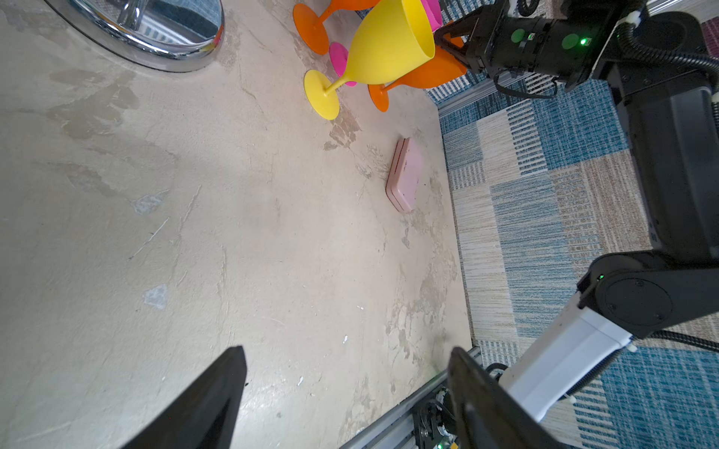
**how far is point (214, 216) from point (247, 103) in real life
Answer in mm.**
135 millimeters

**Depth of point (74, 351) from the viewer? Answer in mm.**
162 millimeters

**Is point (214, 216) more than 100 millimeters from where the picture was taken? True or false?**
True

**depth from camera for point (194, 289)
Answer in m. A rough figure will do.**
0.22 meters

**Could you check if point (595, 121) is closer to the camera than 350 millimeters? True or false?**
False

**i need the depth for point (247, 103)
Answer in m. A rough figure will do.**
0.29 meters

